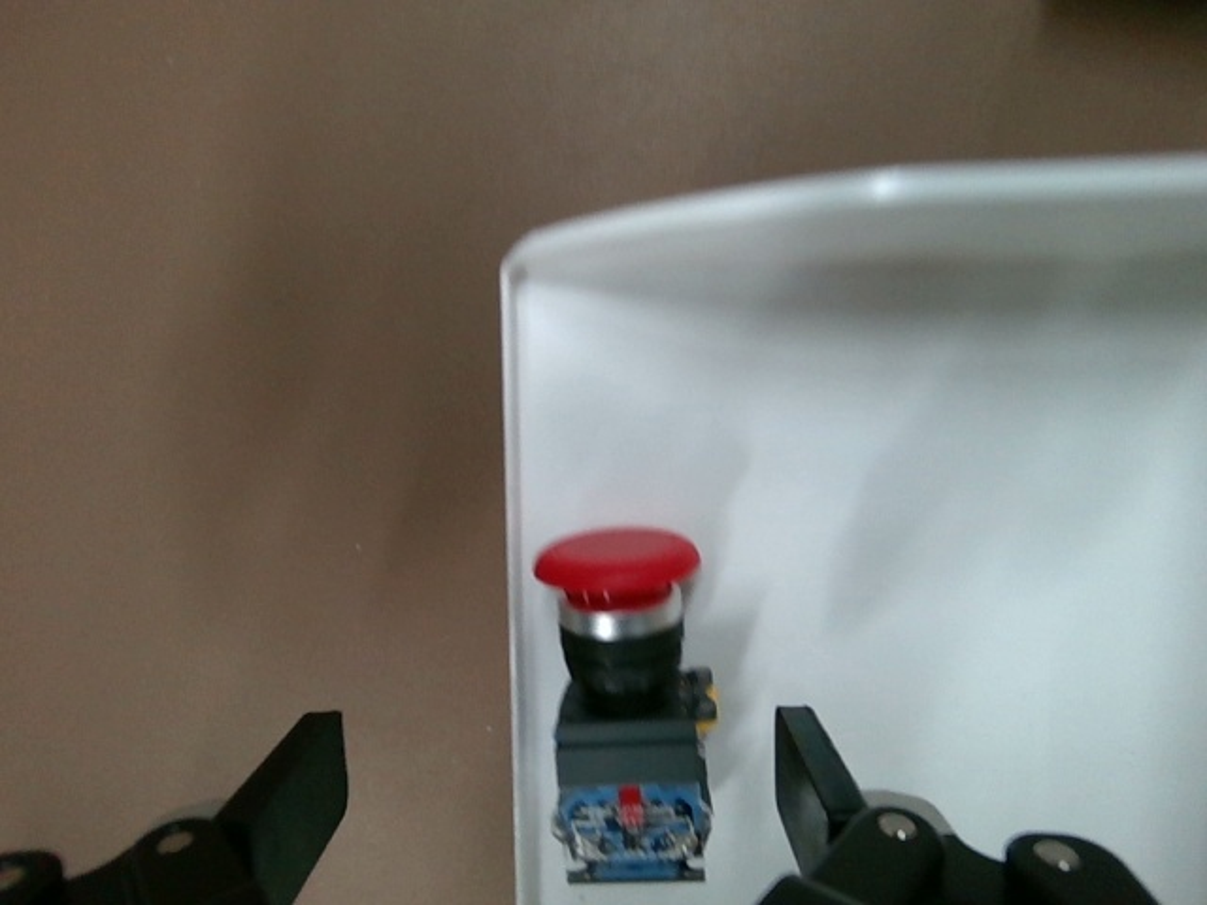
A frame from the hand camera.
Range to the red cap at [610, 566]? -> About 22.0 cm.
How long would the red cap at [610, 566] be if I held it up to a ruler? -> Estimated 5.0 cm.
